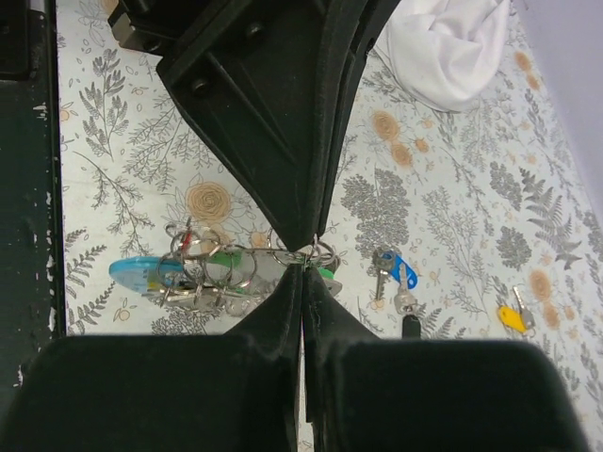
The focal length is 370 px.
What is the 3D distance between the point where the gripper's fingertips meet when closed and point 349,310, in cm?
21.6

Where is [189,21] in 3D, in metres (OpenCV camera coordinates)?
(-0.041, -0.075, 0.131)

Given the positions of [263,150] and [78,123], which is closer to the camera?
[263,150]

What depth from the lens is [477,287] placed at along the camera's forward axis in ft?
1.395

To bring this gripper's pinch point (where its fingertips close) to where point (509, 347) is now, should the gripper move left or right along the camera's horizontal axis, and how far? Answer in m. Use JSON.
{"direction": "right", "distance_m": 0.020}

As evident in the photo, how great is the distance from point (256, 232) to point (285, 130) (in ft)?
0.694

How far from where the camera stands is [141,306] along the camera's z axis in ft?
0.933

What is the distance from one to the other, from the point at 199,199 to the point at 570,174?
0.566 metres

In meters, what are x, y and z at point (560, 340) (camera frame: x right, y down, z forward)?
(0.318, 0.137, 0.454)

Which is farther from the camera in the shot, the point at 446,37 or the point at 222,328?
the point at 446,37

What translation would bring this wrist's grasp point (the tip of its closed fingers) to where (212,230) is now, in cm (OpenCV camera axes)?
(-8.0, -1.9, 17.2)

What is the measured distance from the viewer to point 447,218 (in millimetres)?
437

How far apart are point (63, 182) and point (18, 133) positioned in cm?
5.1

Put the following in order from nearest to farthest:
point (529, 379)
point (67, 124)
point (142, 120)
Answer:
point (529, 379) < point (67, 124) < point (142, 120)

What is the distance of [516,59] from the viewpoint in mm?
602

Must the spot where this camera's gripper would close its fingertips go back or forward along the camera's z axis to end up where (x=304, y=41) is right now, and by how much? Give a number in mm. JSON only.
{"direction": "back", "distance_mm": 29}

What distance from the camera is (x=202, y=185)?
33.1cm

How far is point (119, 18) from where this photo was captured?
11.5 cm

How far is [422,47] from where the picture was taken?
1.491ft

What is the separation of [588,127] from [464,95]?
281 millimetres

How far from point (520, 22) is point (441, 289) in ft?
1.796

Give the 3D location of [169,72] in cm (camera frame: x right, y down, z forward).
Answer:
(-4.8, -5.6, 13.1)

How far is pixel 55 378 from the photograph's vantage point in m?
0.032

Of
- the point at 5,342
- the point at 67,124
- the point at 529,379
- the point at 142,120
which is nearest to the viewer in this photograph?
the point at 529,379

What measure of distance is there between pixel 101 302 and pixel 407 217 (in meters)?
0.310

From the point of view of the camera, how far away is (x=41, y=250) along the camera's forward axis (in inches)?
10.57
